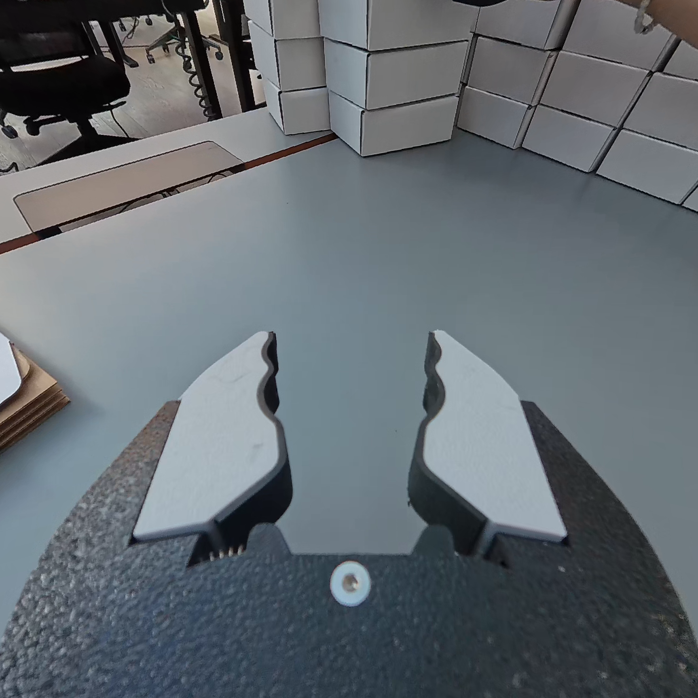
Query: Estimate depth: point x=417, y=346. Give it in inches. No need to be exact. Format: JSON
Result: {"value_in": 11}
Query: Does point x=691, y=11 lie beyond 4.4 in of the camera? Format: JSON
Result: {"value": true}
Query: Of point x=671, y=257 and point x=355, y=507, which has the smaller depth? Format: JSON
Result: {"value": "point x=355, y=507"}
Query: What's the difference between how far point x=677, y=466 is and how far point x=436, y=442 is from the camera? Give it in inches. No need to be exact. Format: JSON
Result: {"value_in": 5}
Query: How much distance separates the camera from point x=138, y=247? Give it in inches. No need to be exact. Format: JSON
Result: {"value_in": 13}
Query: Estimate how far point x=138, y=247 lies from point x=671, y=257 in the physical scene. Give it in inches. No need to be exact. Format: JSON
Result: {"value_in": 22}
